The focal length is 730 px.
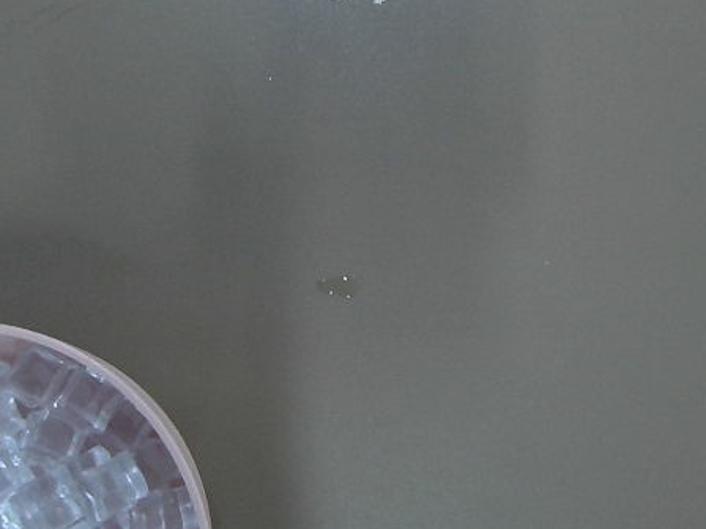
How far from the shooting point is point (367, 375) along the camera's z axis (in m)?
0.378

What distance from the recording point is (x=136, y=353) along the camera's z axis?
37.9cm

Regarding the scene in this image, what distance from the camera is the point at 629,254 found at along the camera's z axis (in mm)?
380

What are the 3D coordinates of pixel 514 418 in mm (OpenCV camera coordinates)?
(83, 79, 377)

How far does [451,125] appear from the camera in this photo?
1.259 ft

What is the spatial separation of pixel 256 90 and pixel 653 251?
22.4 centimetres

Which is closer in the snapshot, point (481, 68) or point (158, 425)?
point (158, 425)

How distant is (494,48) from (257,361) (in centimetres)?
20.7

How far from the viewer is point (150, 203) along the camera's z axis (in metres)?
0.382

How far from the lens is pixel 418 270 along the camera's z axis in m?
0.380

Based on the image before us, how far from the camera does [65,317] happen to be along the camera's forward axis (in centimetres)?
38.0

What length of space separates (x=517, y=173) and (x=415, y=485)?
17.0cm

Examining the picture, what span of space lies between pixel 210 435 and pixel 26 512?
0.094 metres

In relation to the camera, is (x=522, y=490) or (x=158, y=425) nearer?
(x=158, y=425)

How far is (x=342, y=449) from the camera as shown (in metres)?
0.376

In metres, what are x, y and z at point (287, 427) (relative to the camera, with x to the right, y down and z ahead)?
(-0.034, 0.084, 0.377)

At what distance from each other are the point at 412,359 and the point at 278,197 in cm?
11.0

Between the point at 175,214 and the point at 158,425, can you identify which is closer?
the point at 158,425

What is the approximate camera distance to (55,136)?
1.259 ft

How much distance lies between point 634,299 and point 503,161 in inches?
3.88

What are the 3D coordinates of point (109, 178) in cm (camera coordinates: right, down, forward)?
(-12.9, -4.5, 38.3)
